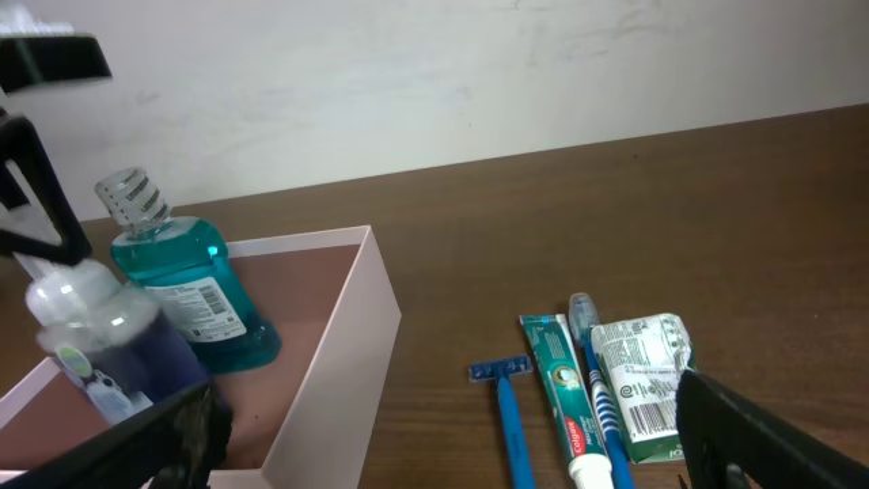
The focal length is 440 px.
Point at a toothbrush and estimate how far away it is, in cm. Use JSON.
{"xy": [584, 313], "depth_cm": 30.7}
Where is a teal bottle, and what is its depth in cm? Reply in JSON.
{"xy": [170, 253], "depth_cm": 29.3}
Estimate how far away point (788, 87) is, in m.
0.518
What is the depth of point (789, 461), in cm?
6.0
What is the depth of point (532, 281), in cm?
38.1
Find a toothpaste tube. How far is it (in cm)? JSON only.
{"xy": [589, 467], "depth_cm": 21.9}
